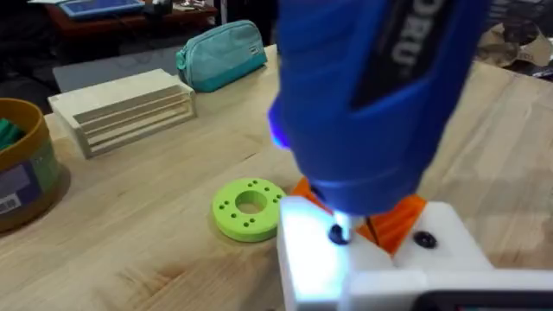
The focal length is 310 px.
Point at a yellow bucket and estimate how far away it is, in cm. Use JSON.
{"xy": [29, 167], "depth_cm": 32.1}
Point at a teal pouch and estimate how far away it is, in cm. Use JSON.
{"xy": [221, 54], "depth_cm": 62.8}
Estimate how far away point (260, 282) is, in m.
0.309
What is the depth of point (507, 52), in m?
1.116
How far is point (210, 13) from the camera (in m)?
1.492
